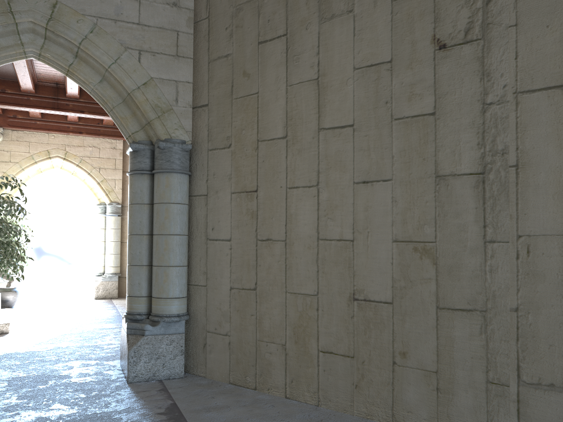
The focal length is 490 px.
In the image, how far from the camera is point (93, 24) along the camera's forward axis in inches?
135

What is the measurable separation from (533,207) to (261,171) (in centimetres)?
171

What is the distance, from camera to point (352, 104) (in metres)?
2.89

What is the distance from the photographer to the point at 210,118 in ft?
12.0

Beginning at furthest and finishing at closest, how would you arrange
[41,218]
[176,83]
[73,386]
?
1. [41,218]
2. [176,83]
3. [73,386]

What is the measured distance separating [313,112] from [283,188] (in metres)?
0.52

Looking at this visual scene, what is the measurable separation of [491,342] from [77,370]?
3020 mm

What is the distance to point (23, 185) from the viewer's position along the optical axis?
8545mm

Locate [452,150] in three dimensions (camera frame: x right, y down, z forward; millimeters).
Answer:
(880, -430, 2511)

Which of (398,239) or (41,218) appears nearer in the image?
(398,239)

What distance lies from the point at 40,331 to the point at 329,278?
402cm

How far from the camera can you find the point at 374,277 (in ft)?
9.07

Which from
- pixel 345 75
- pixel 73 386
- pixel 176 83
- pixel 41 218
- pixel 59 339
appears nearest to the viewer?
pixel 345 75

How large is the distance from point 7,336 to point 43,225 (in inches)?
220

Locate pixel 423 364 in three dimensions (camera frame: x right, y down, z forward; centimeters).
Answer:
(75, 69, 257)

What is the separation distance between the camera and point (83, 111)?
728cm

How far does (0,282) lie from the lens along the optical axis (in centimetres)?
819

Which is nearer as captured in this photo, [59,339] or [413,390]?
[413,390]

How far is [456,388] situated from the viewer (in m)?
2.46

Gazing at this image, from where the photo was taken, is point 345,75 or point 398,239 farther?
point 345,75

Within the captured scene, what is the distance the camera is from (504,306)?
7.65ft

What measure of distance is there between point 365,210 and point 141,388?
1.93 metres

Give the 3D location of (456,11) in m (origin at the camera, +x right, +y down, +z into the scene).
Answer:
(0.91, -1.15, 2.52)
